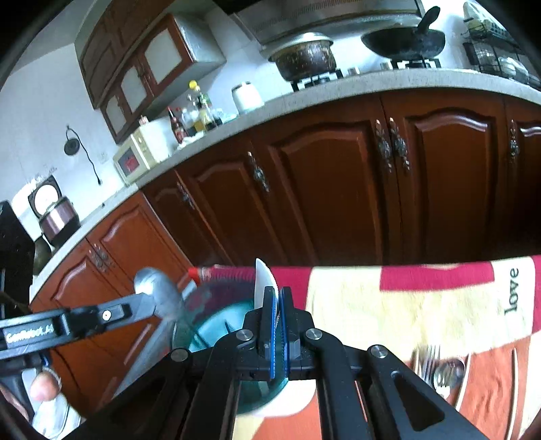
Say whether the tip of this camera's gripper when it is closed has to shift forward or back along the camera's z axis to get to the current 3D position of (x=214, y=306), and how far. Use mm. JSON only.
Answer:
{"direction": "forward", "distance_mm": 68}

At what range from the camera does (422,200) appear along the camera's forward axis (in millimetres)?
489

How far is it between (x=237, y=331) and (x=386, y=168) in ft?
1.870

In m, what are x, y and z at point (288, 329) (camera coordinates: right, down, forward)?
(0.007, 0.037, 0.082)

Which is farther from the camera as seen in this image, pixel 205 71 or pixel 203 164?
pixel 205 71

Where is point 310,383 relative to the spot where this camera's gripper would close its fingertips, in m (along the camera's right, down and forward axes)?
(0.042, 0.128, 0.067)

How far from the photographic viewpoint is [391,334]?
0.198m

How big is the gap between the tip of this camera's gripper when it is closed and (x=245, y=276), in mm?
210

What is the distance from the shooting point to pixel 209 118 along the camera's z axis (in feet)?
2.767

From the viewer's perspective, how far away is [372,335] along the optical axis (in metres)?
0.210

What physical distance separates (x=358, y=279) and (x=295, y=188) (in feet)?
1.538

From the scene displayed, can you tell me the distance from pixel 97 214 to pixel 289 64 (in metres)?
1.082

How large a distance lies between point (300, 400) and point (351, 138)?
566mm

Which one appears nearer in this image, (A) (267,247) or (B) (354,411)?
(B) (354,411)

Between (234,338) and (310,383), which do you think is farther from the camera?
(310,383)

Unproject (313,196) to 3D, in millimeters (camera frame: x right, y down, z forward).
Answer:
(131, -142, 647)

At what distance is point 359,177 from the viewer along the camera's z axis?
0.541 metres

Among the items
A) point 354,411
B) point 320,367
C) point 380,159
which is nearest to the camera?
point 354,411

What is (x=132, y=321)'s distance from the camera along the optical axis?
0.110 metres

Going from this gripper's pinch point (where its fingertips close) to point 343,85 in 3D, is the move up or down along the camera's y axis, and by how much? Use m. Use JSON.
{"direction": "up", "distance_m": 0.404}

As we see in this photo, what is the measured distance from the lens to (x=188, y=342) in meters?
0.179

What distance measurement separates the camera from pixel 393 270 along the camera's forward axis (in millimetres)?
221

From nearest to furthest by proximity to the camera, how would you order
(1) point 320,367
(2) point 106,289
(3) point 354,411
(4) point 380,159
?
(3) point 354,411 < (1) point 320,367 < (4) point 380,159 < (2) point 106,289

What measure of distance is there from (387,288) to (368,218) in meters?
0.452

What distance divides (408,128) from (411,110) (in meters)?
0.051

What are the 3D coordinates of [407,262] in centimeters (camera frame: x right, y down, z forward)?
(49.8, 7.9, 65.1)

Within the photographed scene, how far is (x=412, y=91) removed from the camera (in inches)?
12.43
